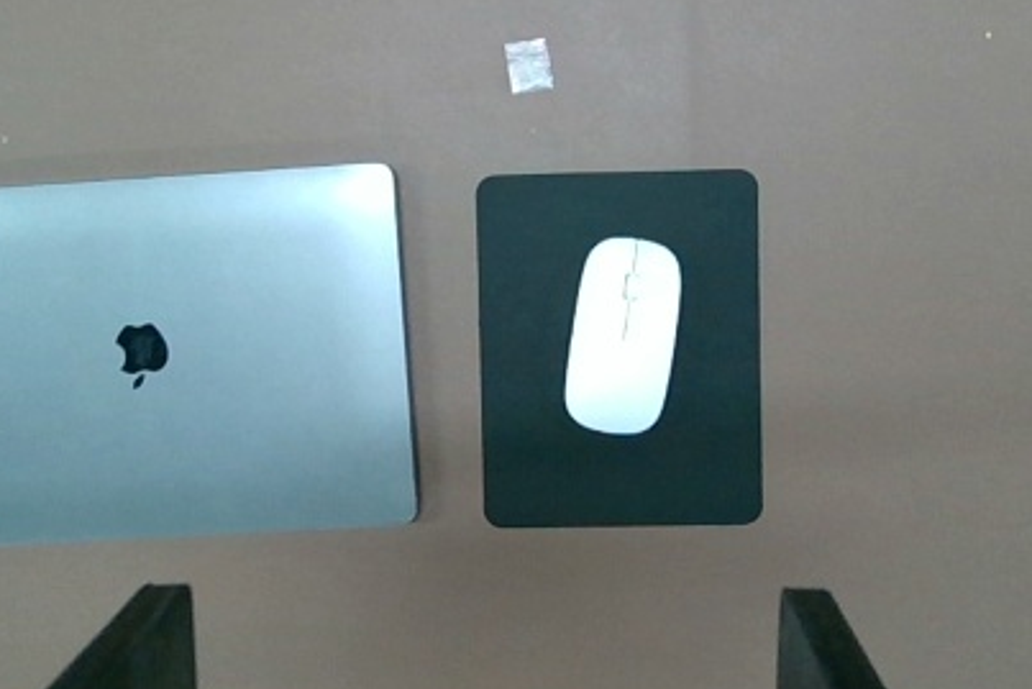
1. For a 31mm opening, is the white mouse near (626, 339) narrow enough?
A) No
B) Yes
A) No
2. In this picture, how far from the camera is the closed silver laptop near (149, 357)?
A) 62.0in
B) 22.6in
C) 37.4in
B) 22.6in
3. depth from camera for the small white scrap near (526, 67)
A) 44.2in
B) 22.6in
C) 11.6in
B) 22.6in
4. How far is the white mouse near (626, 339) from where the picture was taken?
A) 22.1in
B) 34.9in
A) 22.1in
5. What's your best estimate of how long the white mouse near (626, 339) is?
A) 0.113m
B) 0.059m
A) 0.113m
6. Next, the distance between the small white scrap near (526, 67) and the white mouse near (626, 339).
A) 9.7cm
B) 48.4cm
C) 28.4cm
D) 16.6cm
D) 16.6cm
